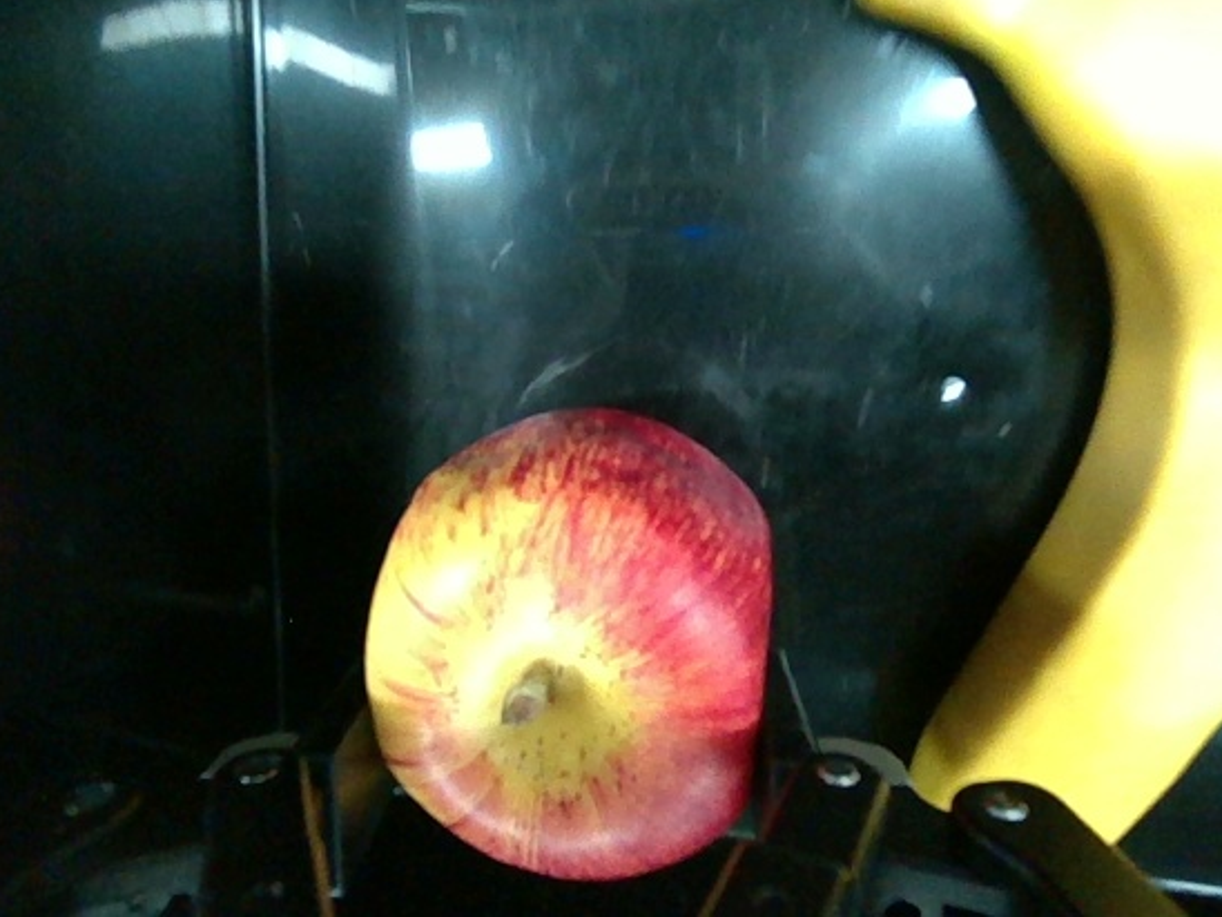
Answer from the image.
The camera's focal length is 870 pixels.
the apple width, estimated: 5.9 cm
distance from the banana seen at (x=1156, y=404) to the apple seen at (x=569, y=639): 10.7 cm
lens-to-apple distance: 12.2 cm
